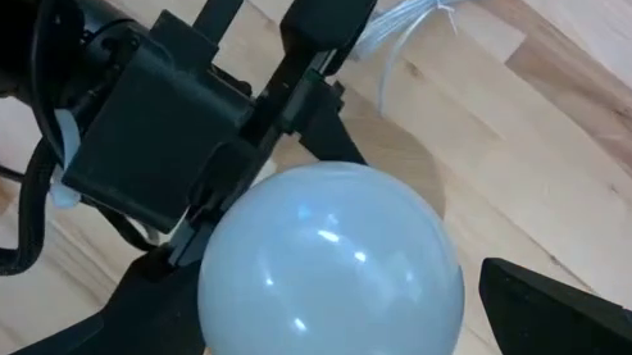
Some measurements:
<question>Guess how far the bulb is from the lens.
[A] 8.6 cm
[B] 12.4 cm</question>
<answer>A</answer>
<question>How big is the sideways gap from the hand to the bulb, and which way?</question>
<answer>0.9 cm to the left</answer>
